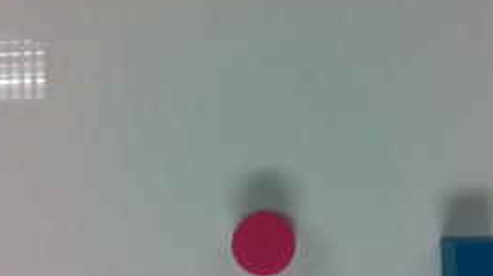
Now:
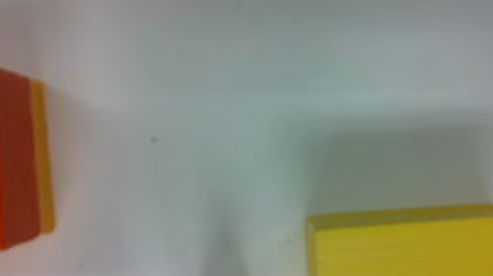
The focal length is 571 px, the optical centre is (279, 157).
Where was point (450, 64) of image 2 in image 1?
out of view
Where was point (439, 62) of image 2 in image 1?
out of view
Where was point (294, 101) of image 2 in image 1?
out of view
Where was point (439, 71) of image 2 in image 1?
out of view
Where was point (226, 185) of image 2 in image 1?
out of view
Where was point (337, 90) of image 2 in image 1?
out of view
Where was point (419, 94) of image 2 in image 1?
out of view
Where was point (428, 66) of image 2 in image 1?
out of view
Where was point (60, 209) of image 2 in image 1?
out of view
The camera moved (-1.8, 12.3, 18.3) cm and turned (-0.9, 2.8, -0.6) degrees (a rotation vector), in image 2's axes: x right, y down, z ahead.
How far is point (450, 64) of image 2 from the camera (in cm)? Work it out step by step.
Match in image 1: out of view, so can't triangulate
Depth by eye ≈ 15.3 cm
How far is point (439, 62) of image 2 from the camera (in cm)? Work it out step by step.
Match in image 1: out of view, so can't triangulate
Depth by eye ≈ 15.3 cm
